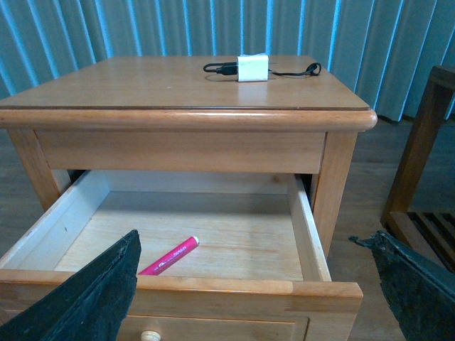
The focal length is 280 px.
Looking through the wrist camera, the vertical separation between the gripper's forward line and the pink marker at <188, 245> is 22.1 centimetres down.
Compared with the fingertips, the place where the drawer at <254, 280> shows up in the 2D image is lower.
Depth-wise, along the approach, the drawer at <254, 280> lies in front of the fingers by 8.6 centimetres.
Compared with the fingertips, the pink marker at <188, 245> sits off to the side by 6.5 centimetres to the left.
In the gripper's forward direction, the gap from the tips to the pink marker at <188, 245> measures 22.3 centimetres.
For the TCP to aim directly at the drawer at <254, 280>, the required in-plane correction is 1.5 centimetres to the right and 12.9 centimetres down.
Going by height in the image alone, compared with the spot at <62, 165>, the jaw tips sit lower.
